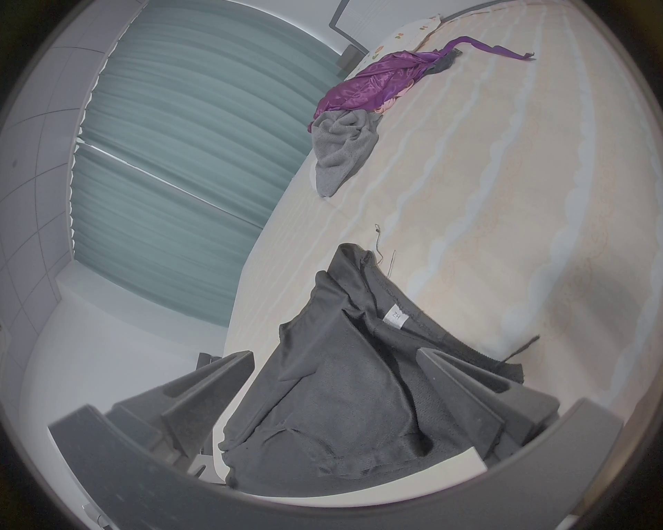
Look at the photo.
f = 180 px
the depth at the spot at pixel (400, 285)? 15.6 cm
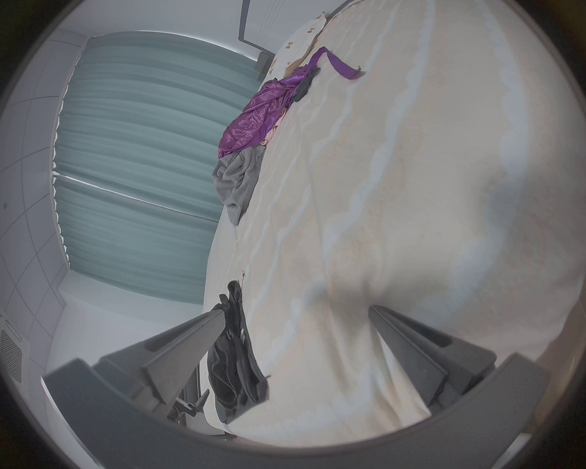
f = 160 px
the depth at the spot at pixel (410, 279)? 6.5 cm
